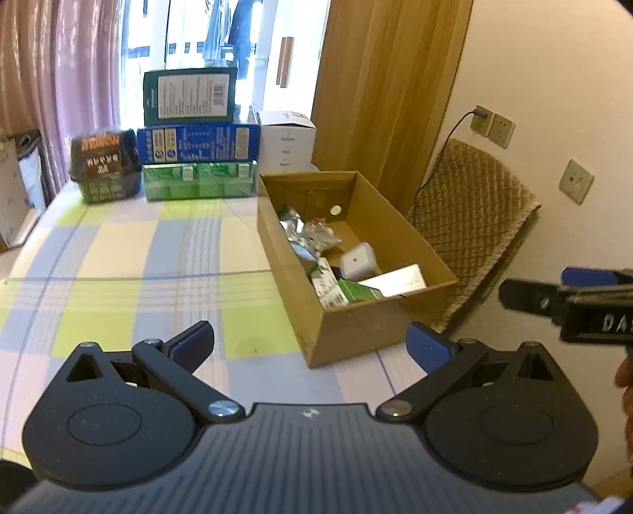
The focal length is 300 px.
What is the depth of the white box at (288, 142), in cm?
69.8
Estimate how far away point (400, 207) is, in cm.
115.6
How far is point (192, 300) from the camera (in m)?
0.45
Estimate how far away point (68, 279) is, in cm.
41.6
